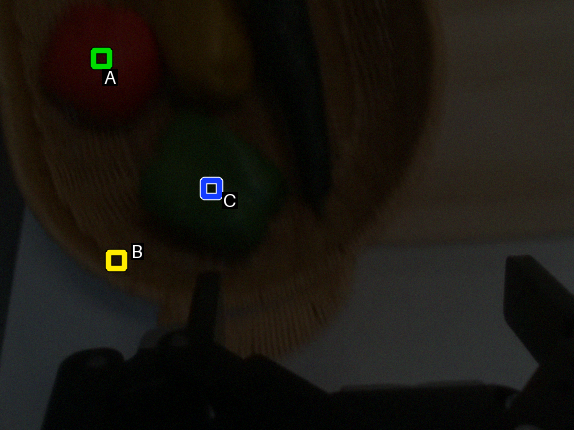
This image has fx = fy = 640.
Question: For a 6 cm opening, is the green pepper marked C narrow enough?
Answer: No

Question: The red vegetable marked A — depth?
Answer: Roughly 39.5 cm

